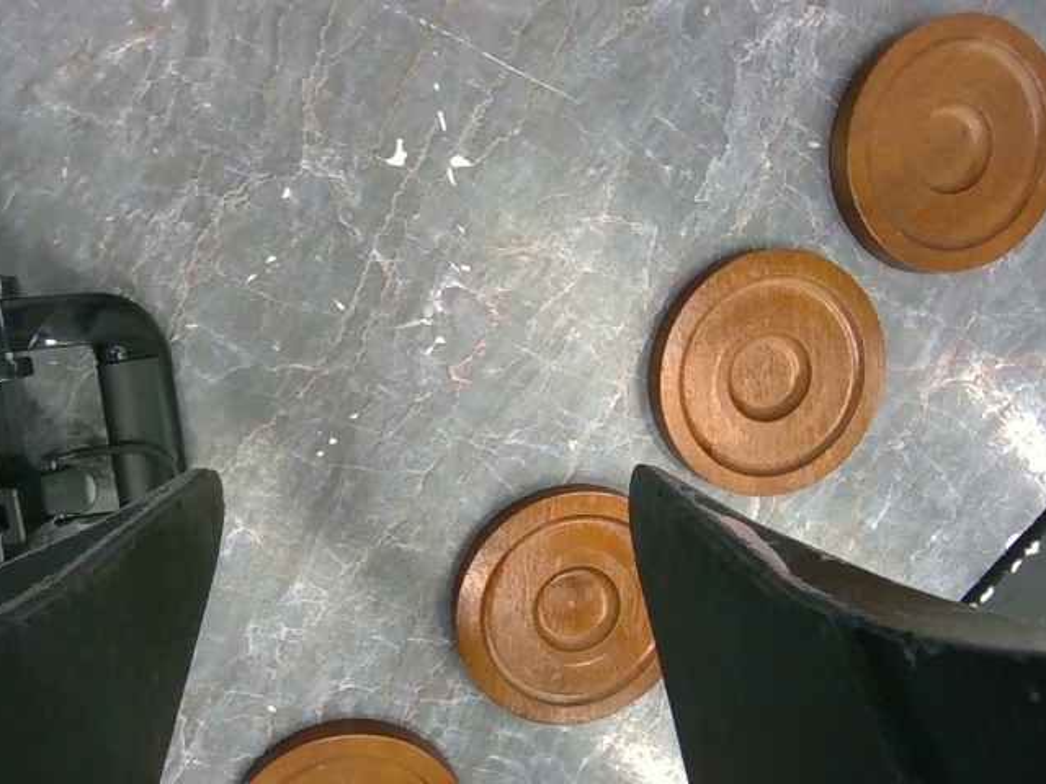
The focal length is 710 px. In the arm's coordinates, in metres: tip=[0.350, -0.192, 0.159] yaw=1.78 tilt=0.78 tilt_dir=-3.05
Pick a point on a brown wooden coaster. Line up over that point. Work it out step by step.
Brown wooden coaster: pixel (952, 123)
Going straight down, the gripper lands at: (382, 401)
Error right in the image ≈ 0.253 m
Error up in the image ≈ 0.119 m
Image right, in the arm's axes = (cos(yaw), sin(yaw)) = (cos(1.78), sin(1.78)) = (-0.208, 0.978)
Image up, in the arm's axes = (-sin(yaw), cos(yaw)) = (-0.978, -0.208)
Move = error right · image right + error up · image up = 0.253 · (-0.208, 0.978) + 0.119 · (-0.978, -0.208) = (-0.169, 0.223) m
Target = tip + move = (0.350, -0.192) + (-0.169, 0.223) = (0.181, 0.031) m
Distance to move = √((-0.169)² + 0.223²) = 0.280 m
Lined up already (within 0.02 m)? 0.280 ≥ 0.02, so no
